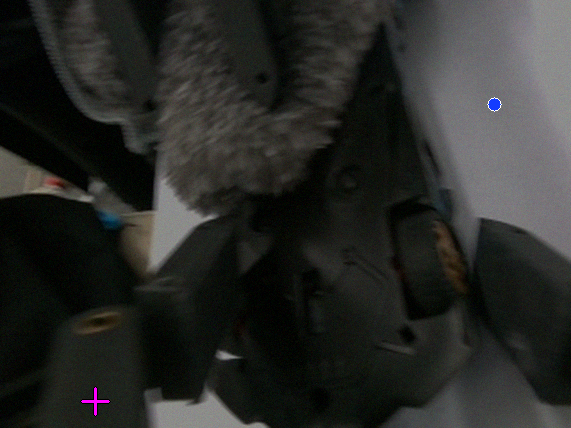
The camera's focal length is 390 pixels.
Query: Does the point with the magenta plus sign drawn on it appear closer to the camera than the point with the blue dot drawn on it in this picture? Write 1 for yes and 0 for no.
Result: 1
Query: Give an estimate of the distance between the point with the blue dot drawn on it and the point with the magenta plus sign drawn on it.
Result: ~13 centimeters
